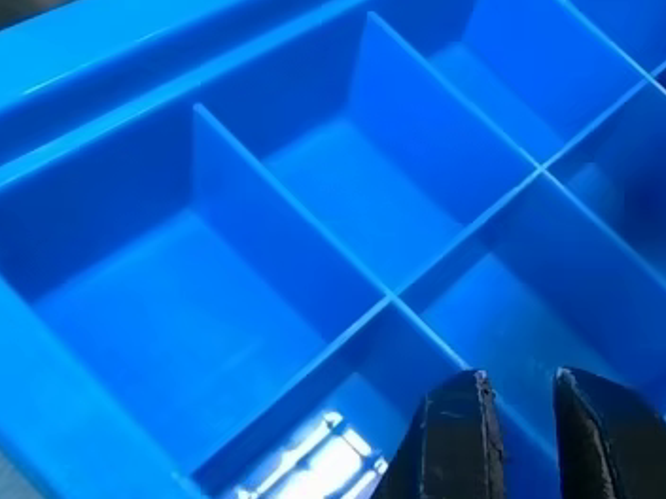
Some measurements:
[INFO] spatial distance pixel [271, 55] to pixel [540, 354] (mm): 86
[INFO] d(pixel [468, 42], pixel [139, 99]) (mm): 109
[INFO] pixel [139, 99] distance from lens (mm): 137
[INFO] pixel [305, 4] depth from viewpoint (mm): 158
